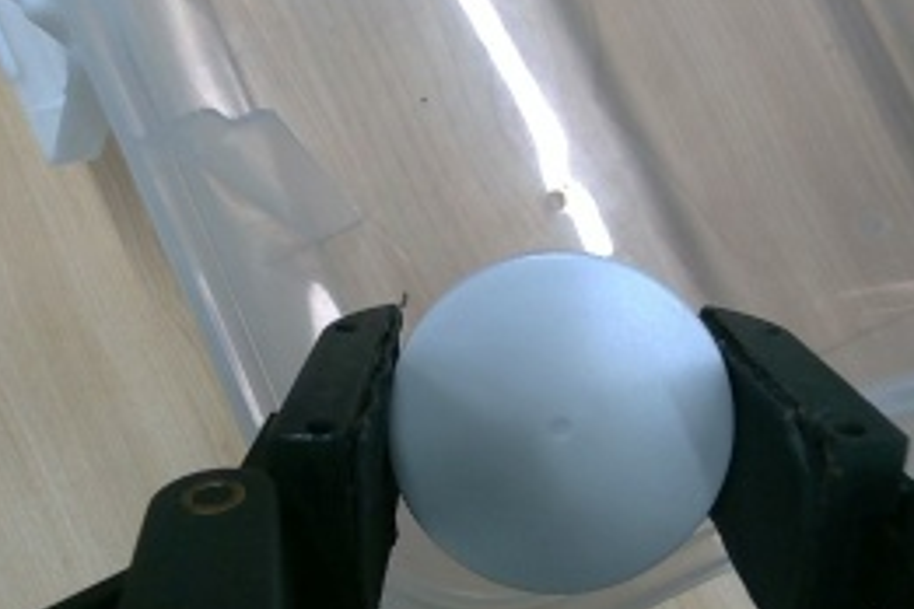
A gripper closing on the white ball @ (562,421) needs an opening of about 37 millimetres.
